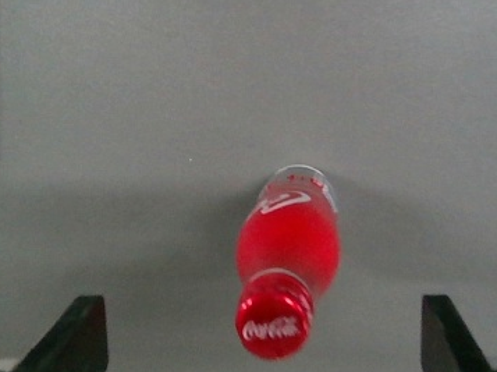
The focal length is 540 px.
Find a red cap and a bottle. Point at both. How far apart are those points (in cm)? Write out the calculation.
Red cap: at (274, 315), depth ~ 19.0 cm
Bottle: at (287, 245), depth ~ 23.5 cm
Offset in the image plane ~ 1.5 cm
Depth offset = 23.5 - 19.0 = 4.5 cm
Straight-line distance = sqrt(offset in the image plane**2 + depth offset**2) = sqrt(1.5**2 + 4.5**2) = 4.7 cm
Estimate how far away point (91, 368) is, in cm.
13.2
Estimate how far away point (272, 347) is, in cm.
19.1
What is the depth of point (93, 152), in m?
0.375
